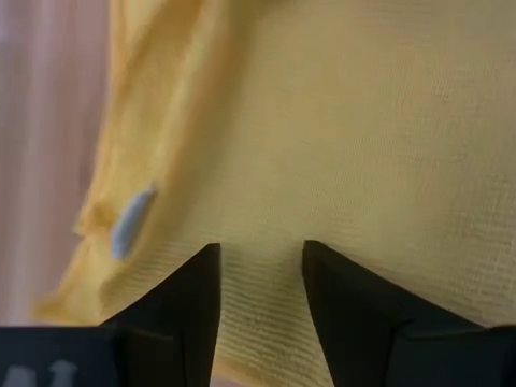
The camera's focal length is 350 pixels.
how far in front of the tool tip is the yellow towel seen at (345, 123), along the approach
2.1 cm
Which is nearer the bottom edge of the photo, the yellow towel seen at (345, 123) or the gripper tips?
The gripper tips
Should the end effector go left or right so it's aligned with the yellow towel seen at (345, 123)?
Right
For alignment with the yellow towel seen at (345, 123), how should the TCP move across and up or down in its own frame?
2.9 cm to the right, 3.9 cm up
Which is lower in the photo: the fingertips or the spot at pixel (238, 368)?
The spot at pixel (238, 368)
